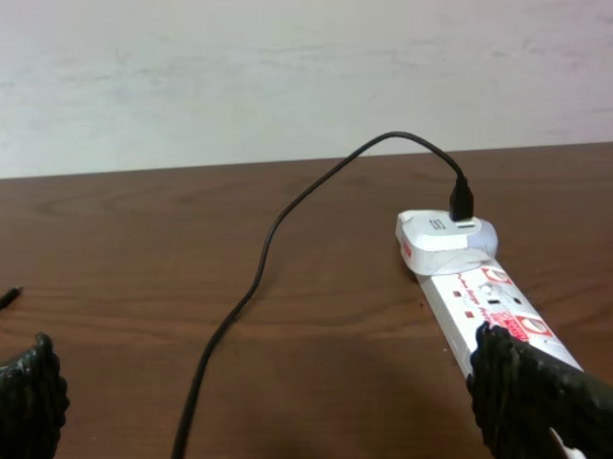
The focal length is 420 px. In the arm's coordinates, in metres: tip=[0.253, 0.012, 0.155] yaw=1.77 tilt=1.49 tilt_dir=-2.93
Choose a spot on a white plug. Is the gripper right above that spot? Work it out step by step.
White plug: at (447, 246)
Going straight down, the gripper lands: below the picture
Error right in the picture ≈ 0.134 m
Error up in the picture ≈ 0.205 m
Picture right, in the arm's axes = (cos(yaw), sin(yaw)) = (cos(1.77), sin(1.77)) = (-0.198, 0.980)
Picture up, in the arm's axes = (-sin(yaw), cos(yaw)) = (-0.980, -0.198)
Move = error right * picture right + error up * picture up = 0.134 * (-0.198, 0.980) + 0.205 * (-0.980, -0.198) = (-0.227, 0.091) m
New position = tip + move = (0.253, 0.012) + (-0.227, 0.091) = (0.026, 0.103) m
Length of the move = sqrt((-0.227)^2 + 0.091^2) = 0.245 m
Lined up (within 0.02 m)? 0.245 >= 0.02, so no
